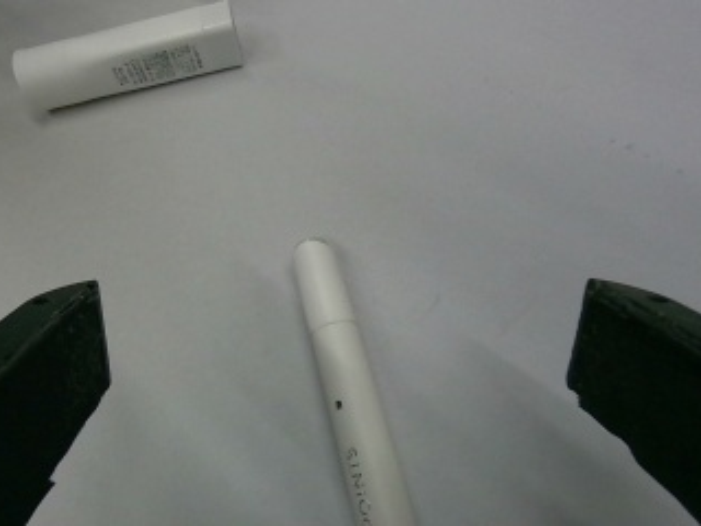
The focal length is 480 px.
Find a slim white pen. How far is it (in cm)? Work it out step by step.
Position in the image: (369, 452)
Edges: (324, 391), (371, 379)
Apparent size = sqrt((371 - 324)^2 + (391 - 379)^2) = 49 px
Real size ≈ 1.1 cm
Distance = focal length * real size / apparent size = 480 * 1.1 / 49 = 10.8 cm
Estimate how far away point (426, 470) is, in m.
0.111
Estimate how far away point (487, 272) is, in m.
0.133
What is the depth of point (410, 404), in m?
0.119
